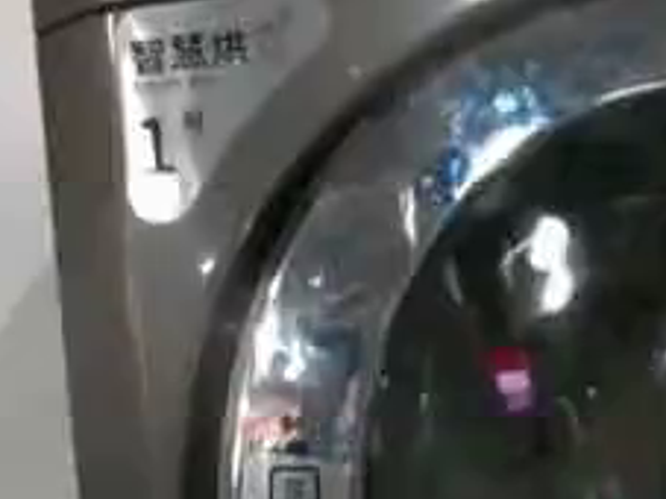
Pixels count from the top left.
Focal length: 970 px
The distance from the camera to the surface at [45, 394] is 1.19 meters.
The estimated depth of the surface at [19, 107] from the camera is 1.26 meters.
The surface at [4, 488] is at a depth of 1.16 meters.
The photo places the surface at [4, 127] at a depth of 1.25 meters.
